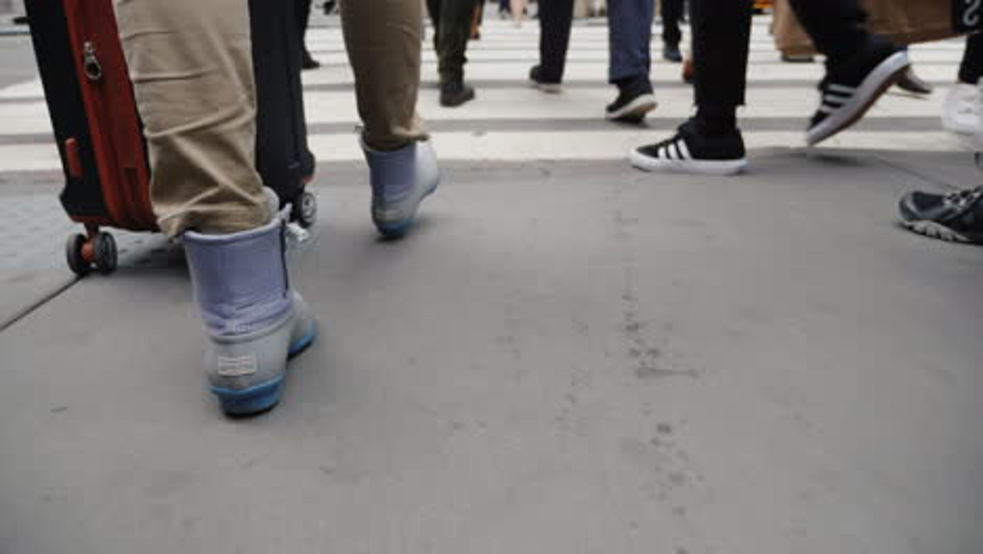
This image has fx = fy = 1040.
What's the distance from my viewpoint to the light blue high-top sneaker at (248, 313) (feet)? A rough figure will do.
5
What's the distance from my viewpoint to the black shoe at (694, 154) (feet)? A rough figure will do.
7
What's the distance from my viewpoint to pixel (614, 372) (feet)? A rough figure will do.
5
